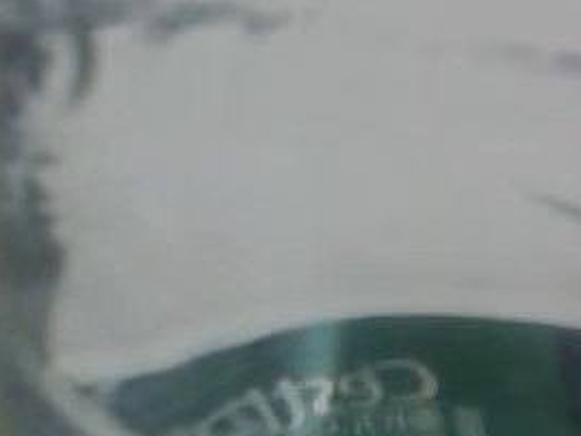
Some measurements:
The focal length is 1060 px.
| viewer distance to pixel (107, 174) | 0.261m |
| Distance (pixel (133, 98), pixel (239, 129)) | 0.031m |
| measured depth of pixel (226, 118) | 0.273m |
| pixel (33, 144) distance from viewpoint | 0.272m |
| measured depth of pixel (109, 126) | 0.274m |
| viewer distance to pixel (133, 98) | 0.280m |
